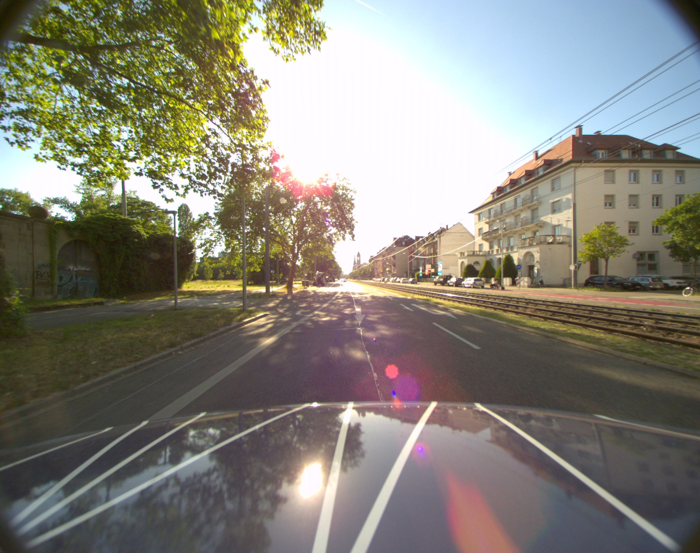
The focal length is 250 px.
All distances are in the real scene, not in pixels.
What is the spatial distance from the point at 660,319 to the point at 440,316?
7564 millimetres

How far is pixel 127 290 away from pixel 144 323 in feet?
45.9

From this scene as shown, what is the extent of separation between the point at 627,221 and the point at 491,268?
656 inches

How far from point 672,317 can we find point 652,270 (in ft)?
123

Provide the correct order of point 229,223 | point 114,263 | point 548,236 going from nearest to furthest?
1. point 114,263
2. point 229,223
3. point 548,236

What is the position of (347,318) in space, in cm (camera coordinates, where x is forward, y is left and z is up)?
(1057, 16, -168)

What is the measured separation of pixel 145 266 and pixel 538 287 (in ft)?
136

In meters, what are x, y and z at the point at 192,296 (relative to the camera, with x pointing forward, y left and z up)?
(20.07, 12.92, -1.39)

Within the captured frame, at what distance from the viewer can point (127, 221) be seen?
18.0m

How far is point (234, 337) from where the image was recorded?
7930 millimetres

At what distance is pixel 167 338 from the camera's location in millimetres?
6694

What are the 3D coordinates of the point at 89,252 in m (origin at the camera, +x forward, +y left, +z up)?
(16.65, 17.73, 1.80)

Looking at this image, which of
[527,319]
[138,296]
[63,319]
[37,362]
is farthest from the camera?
[138,296]

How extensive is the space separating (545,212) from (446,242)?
39.5 metres

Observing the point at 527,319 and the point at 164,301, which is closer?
the point at 527,319

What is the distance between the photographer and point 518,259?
4163 cm

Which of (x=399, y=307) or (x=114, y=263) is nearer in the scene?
(x=399, y=307)

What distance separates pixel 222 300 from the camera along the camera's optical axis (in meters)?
18.2

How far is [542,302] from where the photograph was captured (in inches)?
552

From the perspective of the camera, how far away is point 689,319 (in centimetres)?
808

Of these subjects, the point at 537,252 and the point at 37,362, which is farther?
the point at 537,252

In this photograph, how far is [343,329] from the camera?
824cm

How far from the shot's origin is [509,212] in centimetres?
4277
